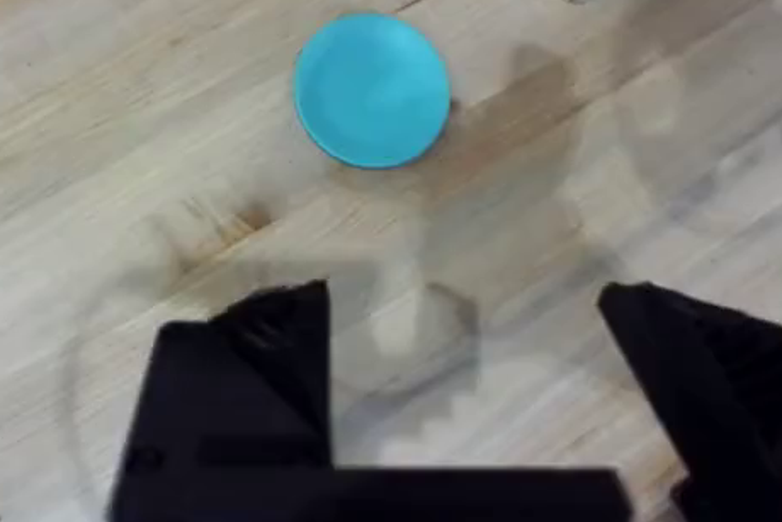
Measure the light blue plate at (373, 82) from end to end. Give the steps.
Physical size ≈ 11.4 cm
Opposite edges: (294, 90), (449, 90)
Apparent size = 449 − 294 = 155 px
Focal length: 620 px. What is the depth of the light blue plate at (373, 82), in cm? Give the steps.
Depth = focal length × physical size / apparent size = 620 × 11.4 / 155 = 45.6 cm
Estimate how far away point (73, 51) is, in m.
0.43
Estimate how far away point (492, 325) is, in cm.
45.0
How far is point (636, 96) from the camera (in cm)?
48.6
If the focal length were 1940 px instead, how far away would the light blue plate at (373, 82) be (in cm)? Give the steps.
Depth = focal length × physical size / apparent size = 1940 × 11.4 / 155 = 142.7 cm
